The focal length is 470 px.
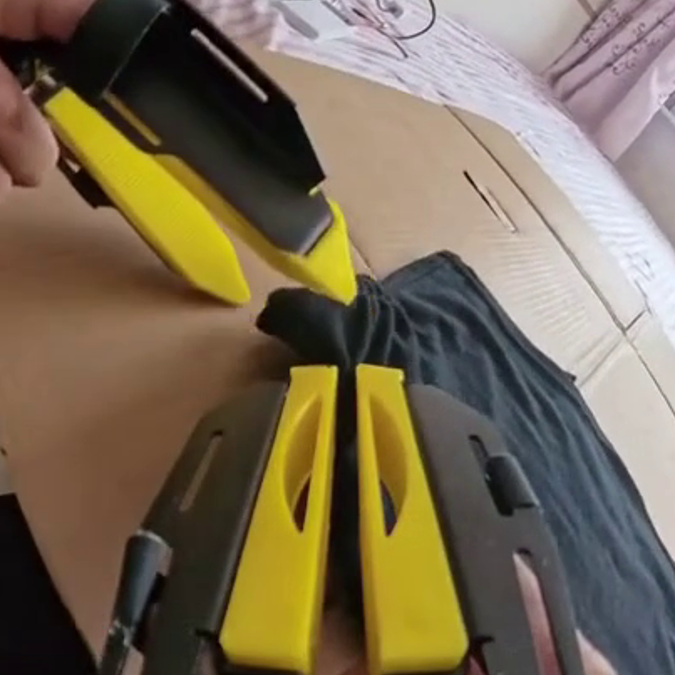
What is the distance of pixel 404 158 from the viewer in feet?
2.431

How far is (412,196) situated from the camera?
672 mm

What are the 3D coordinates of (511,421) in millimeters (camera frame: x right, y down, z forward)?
(179, 84, 458)

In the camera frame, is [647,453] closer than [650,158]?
Yes

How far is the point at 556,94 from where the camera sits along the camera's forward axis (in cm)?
277.8

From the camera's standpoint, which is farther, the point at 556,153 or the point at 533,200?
the point at 556,153

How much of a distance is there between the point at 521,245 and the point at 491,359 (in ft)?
1.381

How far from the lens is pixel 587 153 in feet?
7.405

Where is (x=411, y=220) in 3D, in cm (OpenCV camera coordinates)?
(9.8, -15.9, 62.3)

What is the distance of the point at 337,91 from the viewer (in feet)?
2.495

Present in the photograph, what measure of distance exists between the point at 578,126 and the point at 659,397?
2448mm

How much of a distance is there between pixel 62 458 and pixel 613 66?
11.604 feet

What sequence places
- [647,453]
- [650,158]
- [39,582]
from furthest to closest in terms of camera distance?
[650,158]
[647,453]
[39,582]

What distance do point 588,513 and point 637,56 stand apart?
10.740ft

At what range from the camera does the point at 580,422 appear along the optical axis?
533 millimetres

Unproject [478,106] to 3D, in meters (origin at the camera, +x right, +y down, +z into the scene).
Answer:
(0.443, -0.745, 1.381)

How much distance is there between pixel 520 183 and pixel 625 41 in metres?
2.487

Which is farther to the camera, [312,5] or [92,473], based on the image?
[312,5]

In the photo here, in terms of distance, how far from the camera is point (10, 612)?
197 mm

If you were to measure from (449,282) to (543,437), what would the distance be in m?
0.203

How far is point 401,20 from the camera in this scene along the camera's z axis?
144.7 centimetres

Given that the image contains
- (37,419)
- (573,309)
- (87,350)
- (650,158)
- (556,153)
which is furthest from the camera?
(650,158)

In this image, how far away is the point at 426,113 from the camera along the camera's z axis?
0.975 metres
